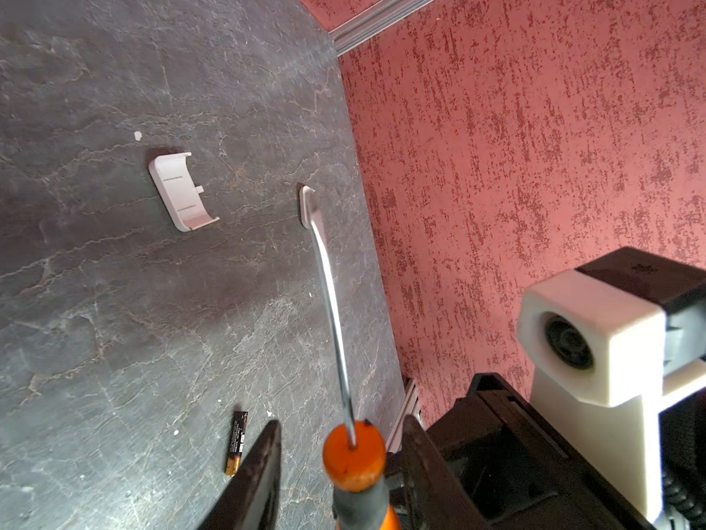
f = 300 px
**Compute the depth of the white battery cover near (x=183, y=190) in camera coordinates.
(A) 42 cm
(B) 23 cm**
(B) 23 cm

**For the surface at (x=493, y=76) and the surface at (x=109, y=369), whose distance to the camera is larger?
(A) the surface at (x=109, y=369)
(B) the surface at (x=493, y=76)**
(B) the surface at (x=493, y=76)

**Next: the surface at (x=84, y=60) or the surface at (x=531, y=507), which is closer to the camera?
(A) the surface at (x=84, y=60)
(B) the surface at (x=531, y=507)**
(B) the surface at (x=531, y=507)

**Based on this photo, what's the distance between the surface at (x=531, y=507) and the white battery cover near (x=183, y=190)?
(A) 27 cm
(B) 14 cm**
(A) 27 cm

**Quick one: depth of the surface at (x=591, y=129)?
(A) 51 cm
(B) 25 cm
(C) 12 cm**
(A) 51 cm

